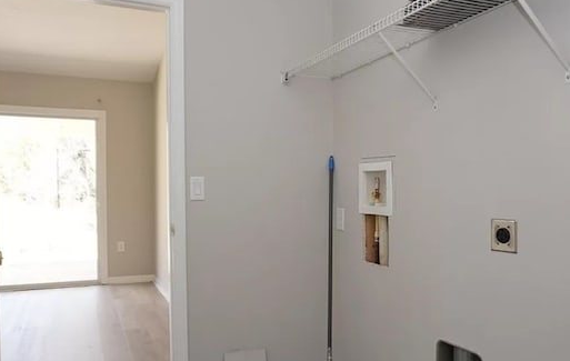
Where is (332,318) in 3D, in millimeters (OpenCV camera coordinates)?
(264, 762, 2695)

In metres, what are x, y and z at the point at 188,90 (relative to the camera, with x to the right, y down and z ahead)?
(-0.47, -0.44, 2.42)

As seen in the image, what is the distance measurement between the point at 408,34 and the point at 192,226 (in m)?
1.32

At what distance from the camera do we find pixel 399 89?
213 cm

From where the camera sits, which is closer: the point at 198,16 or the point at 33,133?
the point at 198,16

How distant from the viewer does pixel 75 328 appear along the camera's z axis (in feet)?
12.8

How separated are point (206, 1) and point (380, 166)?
1.18 meters

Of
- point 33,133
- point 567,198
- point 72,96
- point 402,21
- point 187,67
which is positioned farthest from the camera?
point 33,133

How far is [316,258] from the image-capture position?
2.68 m

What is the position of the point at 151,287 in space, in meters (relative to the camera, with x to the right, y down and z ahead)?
(-1.50, 1.20, 5.54)

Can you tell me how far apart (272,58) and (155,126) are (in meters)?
3.56

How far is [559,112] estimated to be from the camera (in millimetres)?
1420

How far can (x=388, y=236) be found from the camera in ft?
7.26

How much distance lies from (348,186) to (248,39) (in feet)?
2.99

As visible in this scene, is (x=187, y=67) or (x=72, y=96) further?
(x=72, y=96)

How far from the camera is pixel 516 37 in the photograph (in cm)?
157

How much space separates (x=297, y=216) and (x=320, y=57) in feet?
2.79

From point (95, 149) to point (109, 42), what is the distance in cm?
166

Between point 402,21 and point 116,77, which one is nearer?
point 402,21

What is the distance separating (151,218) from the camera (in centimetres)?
594

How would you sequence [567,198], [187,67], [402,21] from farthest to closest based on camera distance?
[187,67] > [402,21] > [567,198]

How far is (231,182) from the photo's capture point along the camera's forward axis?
2.50 m

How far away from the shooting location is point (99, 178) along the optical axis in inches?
227
